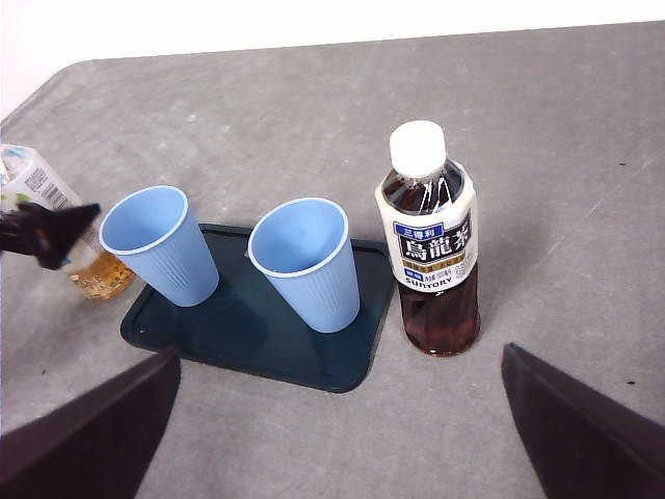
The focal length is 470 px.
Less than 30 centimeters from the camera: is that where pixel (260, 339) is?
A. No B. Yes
A. No

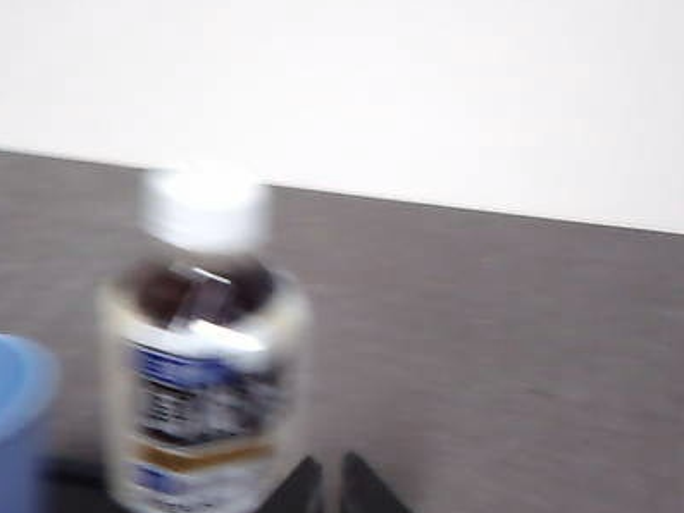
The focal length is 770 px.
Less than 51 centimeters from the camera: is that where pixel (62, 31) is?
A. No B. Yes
A. No

